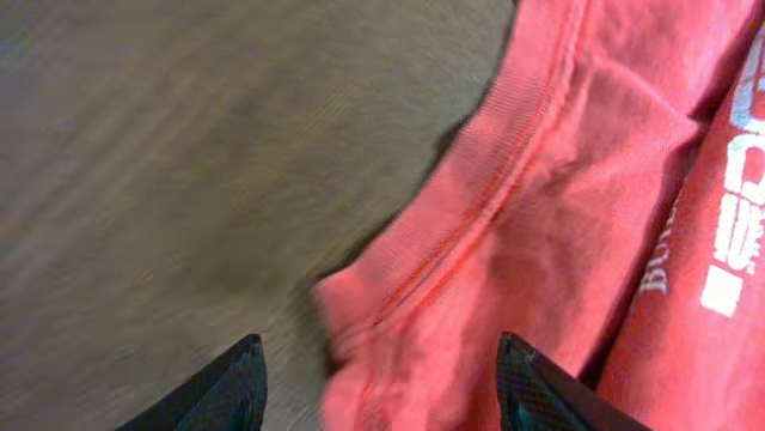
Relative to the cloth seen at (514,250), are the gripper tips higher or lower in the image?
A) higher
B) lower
B)

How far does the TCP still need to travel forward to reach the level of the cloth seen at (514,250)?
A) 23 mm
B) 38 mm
B)

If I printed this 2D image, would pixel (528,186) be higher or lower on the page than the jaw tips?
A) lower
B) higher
B)

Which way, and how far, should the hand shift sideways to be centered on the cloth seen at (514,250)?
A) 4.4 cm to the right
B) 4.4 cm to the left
A)

